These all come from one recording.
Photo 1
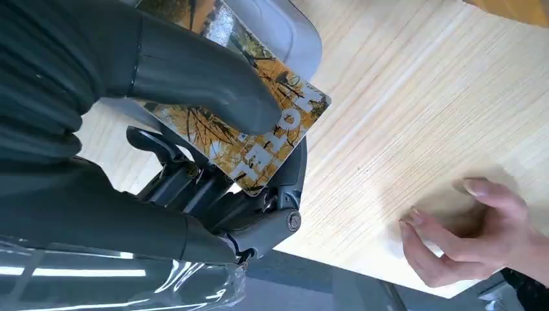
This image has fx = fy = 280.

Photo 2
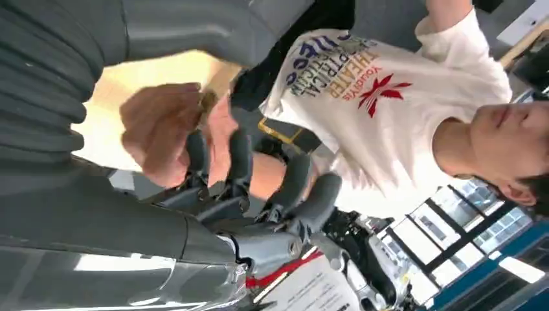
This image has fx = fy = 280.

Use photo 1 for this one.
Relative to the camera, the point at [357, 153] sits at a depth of 24 cm.
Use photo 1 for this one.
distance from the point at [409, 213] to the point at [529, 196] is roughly 14 cm
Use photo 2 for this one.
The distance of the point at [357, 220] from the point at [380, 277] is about 39 cm.
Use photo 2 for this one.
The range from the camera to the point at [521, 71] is 228 cm.
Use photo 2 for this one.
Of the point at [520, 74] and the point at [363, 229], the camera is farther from the point at [520, 74].
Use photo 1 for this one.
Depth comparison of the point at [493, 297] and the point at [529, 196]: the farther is the point at [493, 297].
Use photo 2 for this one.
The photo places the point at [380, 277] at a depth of 160 cm.
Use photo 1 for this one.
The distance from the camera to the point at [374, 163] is 25 cm.
